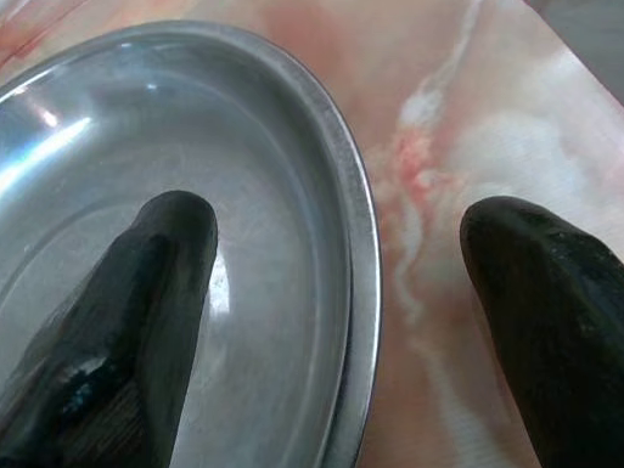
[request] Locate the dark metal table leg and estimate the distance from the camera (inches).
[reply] I don't see any dark metal table leg in this image.
[request] At which pixel can you see a plate, and how far away, in inches?
[reply] (x=52, y=173), 7.1 inches
